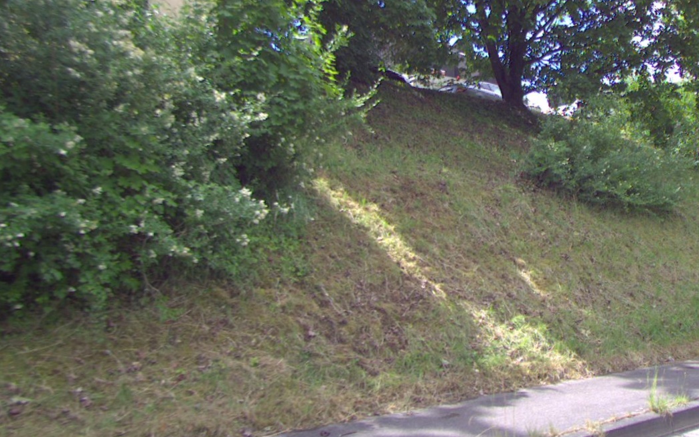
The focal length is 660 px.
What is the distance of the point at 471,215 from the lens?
9.94m

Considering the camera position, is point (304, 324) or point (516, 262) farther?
point (516, 262)

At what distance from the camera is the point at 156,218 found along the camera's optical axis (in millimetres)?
6255

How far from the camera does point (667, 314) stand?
30.0ft

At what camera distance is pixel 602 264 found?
10170 millimetres

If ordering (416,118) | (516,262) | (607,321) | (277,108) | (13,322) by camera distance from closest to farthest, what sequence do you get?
1. (13,322)
2. (277,108)
3. (607,321)
4. (516,262)
5. (416,118)

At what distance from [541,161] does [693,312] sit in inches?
154

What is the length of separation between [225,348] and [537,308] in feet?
14.0

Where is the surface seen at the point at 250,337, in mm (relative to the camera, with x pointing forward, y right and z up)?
(6027, -855, -1022)

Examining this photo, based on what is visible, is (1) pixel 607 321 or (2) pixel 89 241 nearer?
(2) pixel 89 241

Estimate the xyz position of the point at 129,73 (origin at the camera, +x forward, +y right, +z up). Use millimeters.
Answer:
(5520, -1679, 1072)

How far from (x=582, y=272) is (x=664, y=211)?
5178 millimetres

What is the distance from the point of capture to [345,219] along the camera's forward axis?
8480mm

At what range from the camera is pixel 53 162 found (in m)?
5.55

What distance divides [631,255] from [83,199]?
8.74 meters

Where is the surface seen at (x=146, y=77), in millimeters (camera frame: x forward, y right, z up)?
(6165, -1738, 1169)

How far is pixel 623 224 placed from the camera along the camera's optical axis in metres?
12.0

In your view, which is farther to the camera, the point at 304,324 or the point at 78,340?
the point at 304,324

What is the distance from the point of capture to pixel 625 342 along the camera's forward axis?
26.2 ft

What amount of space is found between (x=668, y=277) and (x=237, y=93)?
296 inches

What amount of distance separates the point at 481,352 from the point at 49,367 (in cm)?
398

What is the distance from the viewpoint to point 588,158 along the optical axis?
1210 centimetres

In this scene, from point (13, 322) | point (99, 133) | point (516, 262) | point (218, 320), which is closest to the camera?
point (13, 322)
